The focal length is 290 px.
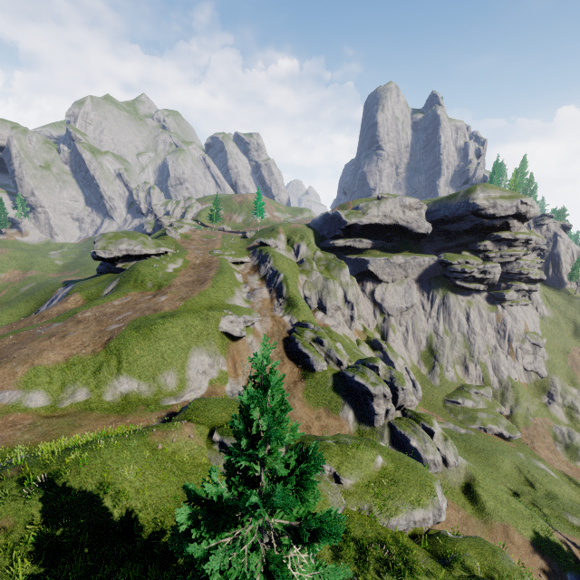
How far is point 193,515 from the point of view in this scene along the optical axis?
7.36 metres

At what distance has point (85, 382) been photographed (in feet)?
87.9

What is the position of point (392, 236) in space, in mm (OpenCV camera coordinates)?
(23875, -12516, 67312)

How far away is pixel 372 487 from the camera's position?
17656mm

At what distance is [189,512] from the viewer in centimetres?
741

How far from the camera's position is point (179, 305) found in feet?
121

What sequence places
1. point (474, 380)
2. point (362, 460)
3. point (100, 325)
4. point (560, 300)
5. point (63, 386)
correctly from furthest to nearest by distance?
1. point (560, 300)
2. point (474, 380)
3. point (100, 325)
4. point (63, 386)
5. point (362, 460)

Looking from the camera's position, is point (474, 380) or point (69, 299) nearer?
point (69, 299)

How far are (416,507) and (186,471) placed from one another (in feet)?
46.5

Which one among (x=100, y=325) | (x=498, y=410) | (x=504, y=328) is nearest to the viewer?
(x=100, y=325)

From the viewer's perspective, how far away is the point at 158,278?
44.3m

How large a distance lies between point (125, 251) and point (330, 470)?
2001 inches

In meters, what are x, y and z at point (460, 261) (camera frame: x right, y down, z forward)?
(36.54, -6.11, 62.03)

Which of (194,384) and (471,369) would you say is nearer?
(194,384)

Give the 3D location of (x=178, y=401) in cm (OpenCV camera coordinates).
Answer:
(-1082, 1073, 2803)

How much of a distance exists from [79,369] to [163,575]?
828 inches

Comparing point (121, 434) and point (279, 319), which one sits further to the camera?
point (279, 319)

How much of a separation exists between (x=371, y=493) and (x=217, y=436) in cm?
1064

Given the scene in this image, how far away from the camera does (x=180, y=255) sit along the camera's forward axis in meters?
53.2

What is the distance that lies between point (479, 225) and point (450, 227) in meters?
5.66

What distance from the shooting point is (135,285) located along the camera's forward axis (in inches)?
1698

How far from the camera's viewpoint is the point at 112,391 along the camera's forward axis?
1066 inches

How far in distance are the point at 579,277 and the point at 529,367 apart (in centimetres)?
3038
